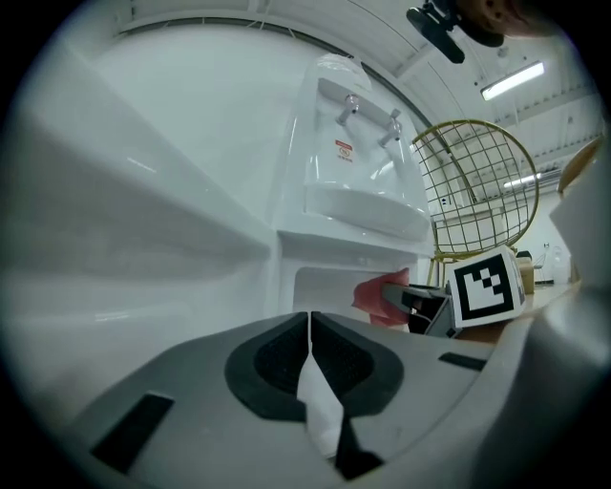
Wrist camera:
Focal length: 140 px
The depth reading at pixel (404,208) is 15.2 centimeters.
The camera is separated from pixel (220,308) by 9.9 centimeters.
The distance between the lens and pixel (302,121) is 17.1 centimeters.
